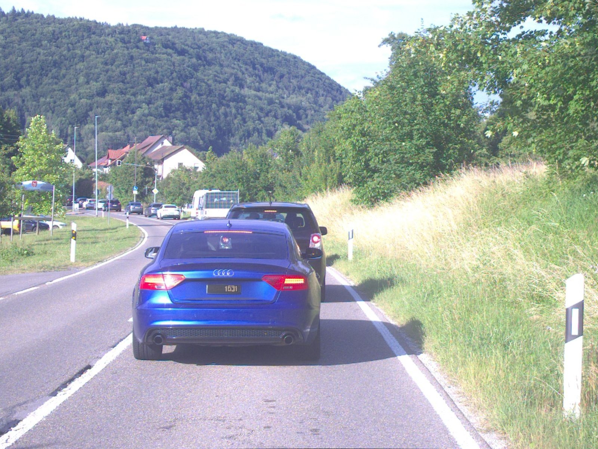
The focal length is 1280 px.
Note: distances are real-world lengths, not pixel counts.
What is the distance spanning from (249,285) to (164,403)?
6.27ft

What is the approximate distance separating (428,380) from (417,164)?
4557 centimetres

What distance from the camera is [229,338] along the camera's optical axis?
11453 millimetres

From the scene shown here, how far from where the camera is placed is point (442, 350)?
13221mm

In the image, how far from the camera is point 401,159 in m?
57.9

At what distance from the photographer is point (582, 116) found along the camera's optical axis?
25.7 metres

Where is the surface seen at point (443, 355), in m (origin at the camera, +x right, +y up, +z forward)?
(1.49, -1.34, 13.19)

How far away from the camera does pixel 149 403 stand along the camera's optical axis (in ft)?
33.0

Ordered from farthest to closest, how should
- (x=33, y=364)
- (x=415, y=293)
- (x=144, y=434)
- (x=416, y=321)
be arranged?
1. (x=415, y=293)
2. (x=416, y=321)
3. (x=33, y=364)
4. (x=144, y=434)

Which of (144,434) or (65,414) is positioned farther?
(65,414)

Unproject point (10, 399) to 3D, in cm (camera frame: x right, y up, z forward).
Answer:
(-228, -137, 1016)

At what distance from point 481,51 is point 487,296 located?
34.6ft

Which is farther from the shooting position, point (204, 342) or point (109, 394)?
point (204, 342)

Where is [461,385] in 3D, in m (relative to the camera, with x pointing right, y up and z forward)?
(1.42, -1.39, 11.14)

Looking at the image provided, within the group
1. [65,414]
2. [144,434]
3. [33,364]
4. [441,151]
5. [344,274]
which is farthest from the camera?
[441,151]

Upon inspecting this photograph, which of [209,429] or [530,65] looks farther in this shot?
[530,65]

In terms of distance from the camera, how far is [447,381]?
38.0 feet

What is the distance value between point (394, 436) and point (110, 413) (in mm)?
2162

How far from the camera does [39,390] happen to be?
34.8 feet

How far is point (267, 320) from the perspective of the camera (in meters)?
11.5

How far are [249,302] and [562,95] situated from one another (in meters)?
13.3

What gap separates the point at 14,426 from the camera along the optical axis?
8.93 meters

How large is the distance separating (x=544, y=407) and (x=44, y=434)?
11.9 feet
